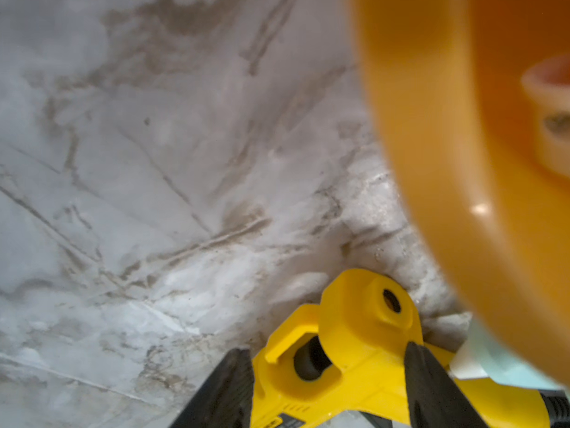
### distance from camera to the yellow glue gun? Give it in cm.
9.6 centimetres

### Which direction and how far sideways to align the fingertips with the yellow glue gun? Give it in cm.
0.3 centimetres to the right

